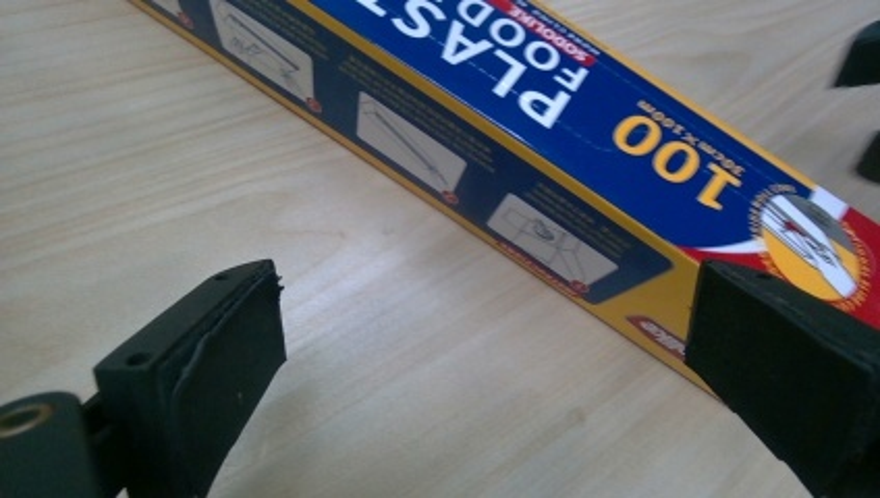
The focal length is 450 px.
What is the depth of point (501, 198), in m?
0.133
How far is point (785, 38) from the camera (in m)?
0.260
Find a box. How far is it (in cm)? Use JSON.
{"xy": [484, 102], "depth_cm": 11.4}
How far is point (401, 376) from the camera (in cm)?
13.3
